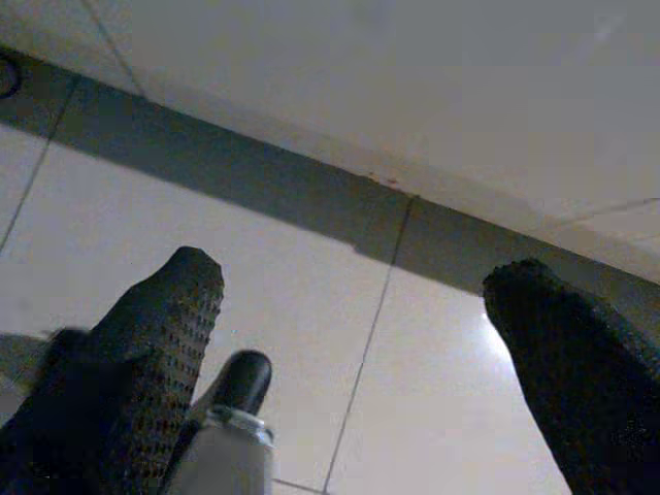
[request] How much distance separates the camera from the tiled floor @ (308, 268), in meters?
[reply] 0.654 meters
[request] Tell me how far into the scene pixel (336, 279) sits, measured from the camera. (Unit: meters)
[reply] 0.657 meters
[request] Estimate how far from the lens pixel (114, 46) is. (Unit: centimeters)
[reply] 46.1 centimeters
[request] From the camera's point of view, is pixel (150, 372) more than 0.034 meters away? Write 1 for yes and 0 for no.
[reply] 1
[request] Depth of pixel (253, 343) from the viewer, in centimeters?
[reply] 62.6 centimeters
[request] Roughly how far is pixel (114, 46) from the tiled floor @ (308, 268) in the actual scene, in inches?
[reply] 15.2 inches
